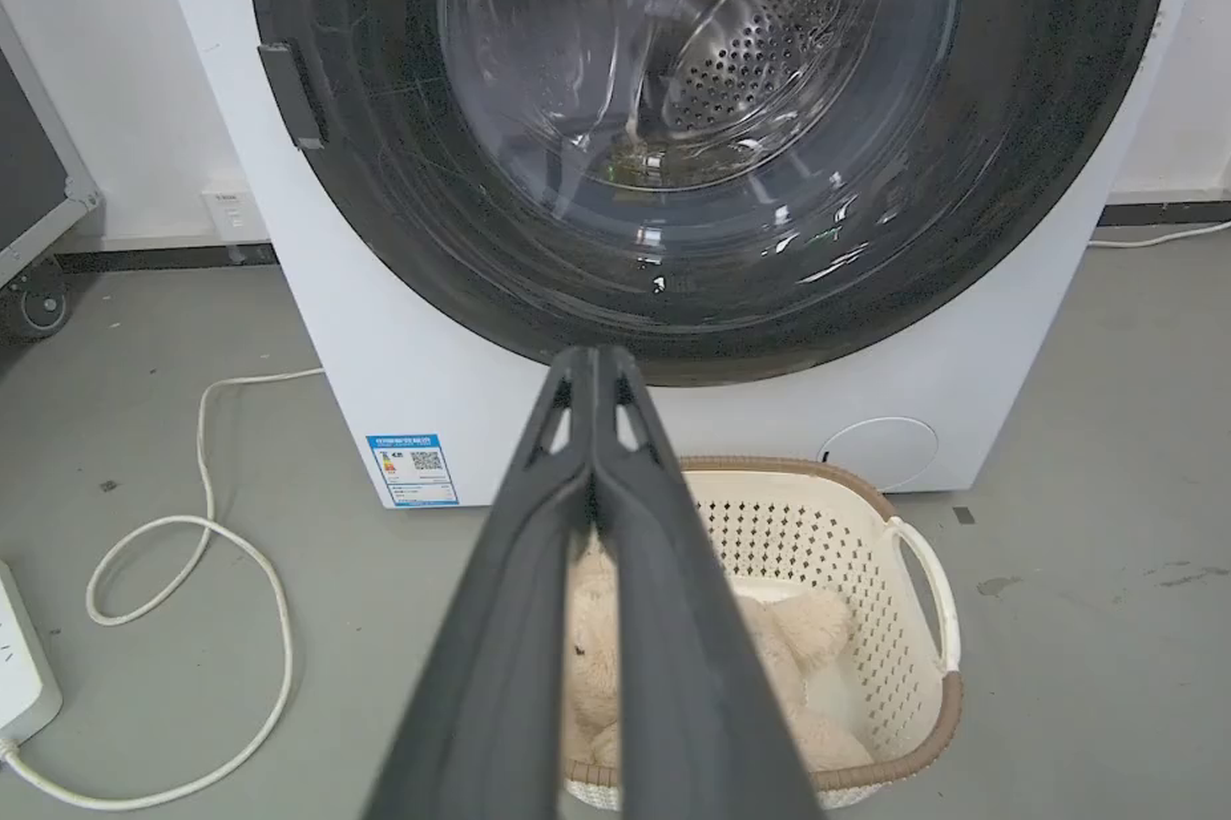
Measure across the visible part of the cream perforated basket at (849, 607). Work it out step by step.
Real span ≈ 23.2 cm
Edges: (788, 460), (917, 771)
Span in the image = sqrt((917 - 788)^2 + (771 - 460)^2) = 337 px
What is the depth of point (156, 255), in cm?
114.1
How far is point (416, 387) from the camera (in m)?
0.566
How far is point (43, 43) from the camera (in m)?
0.906
